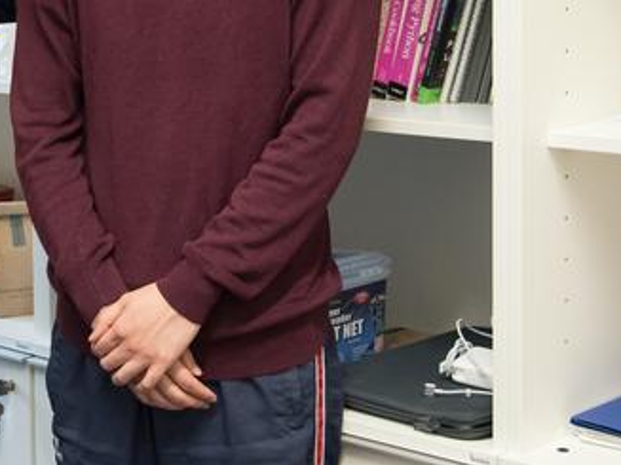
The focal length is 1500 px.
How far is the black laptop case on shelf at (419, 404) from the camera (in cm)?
192.4
